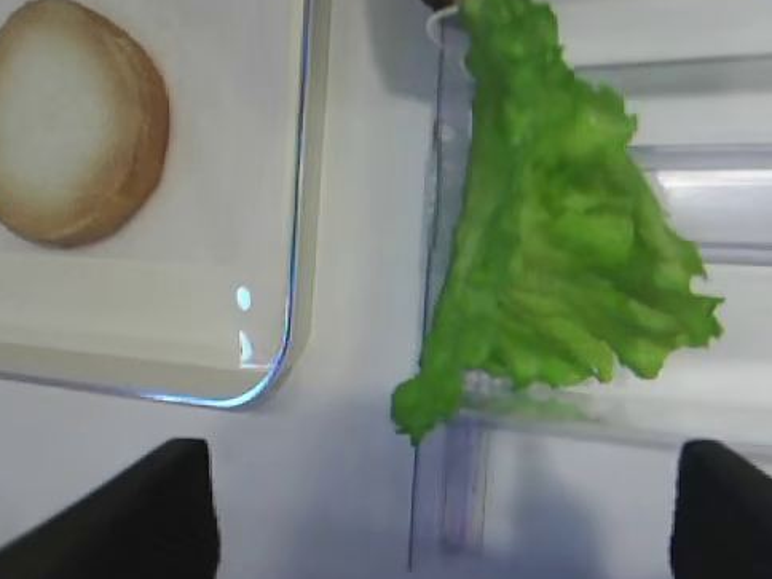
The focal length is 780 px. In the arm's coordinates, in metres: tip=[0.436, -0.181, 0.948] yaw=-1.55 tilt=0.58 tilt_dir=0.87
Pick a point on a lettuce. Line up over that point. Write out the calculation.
Lettuce: at (559, 232)
Where the gripper would land: (634, 396)
Offset right in the picture ~ -0.002 m
Offset up in the picture ~ 0.045 m
Picture right, in the arm's axes = (cos(yaw), sin(yaw)) = (cos(-1.55), sin(-1.55)) = (0.021, -1.000)
Picture up, in the arm's axes = (-sin(yaw), cos(yaw)) = (1.000, 0.021)
Move = offset right * picture right + offset up * picture up = -0.002 * (0.021, -1.000) + 0.045 * (1.000, 0.021) = (0.045, 0.003) m
New position = tip + move = (0.436, -0.181) + (0.045, 0.003) = (0.481, -0.178) m
Length of the move = sqrt(0.045**2 + 0.003**2) = 0.045 m
Lined up before moving (within 0.02 m)? 0.045 >= 0.02, so no
